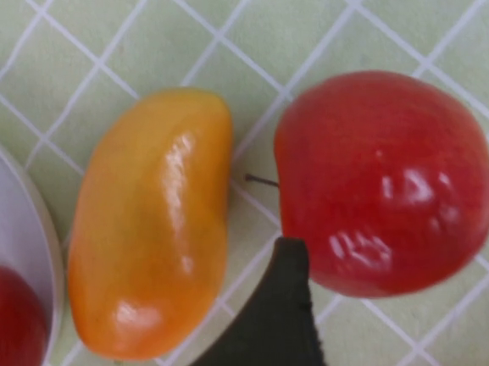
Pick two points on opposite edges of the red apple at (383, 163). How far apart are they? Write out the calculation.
Physical size ~ 7.5 cm
Endpoints: (374, 71), (396, 293)
Size in the image = sqrt((396 - 374)**2 + (293 - 71)**2) = 223 px
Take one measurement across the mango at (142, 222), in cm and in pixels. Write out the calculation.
Physical size ~ 6.7 cm
Endpoints: (73, 219), (226, 227)
Size in the image = sqrt((226 - 73)**2 + (227 - 219)**2) = 153 px
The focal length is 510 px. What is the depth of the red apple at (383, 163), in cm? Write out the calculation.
Distance = focal length * physical size / size in the image = 510 * 7.5 / 223 = 17.2 cm
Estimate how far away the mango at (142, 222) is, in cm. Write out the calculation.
Distance = focal length * physical size / size in the image = 510 * 6.7 / 153 = 22.3 cm
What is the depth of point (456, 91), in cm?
21.7
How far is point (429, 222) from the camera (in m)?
0.154
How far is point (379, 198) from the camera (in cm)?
15.5
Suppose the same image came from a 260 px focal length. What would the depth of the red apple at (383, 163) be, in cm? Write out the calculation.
Distance = focal length * physical size / size in the image = 260 * 7.5 / 223 = 8.7 cm
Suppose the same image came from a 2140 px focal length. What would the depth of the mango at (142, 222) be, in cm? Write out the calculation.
Distance = focal length * physical size / size in the image = 2140 * 6.7 / 153 = 93.7 cm
